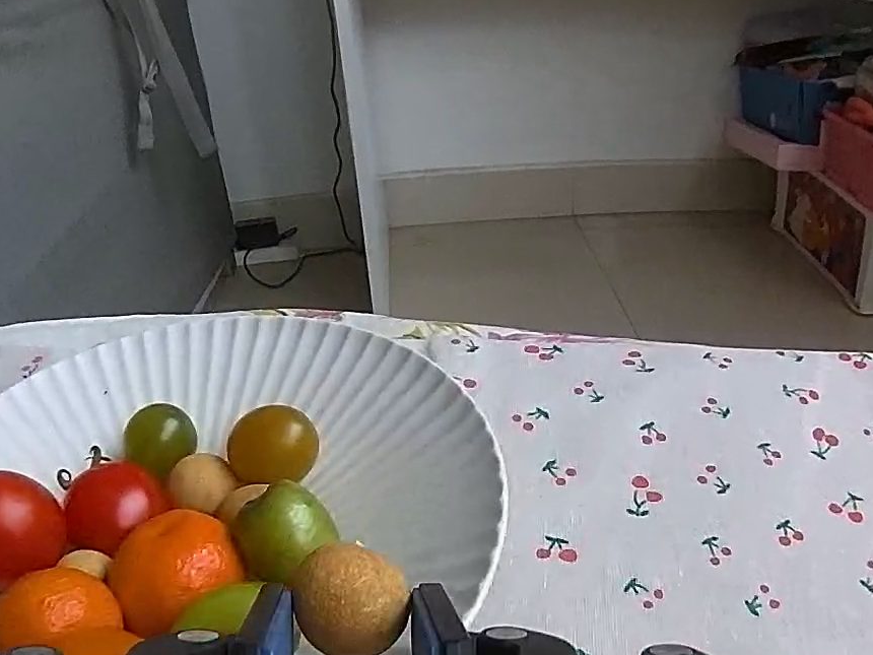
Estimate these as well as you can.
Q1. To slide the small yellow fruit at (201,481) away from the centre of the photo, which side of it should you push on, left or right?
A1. right

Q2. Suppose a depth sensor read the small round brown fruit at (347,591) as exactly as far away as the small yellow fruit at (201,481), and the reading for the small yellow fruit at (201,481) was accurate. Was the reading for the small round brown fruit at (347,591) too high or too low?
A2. too high

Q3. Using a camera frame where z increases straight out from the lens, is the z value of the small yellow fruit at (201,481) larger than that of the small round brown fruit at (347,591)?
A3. yes

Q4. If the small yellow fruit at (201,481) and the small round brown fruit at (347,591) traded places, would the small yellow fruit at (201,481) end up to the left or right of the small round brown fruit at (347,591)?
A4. right

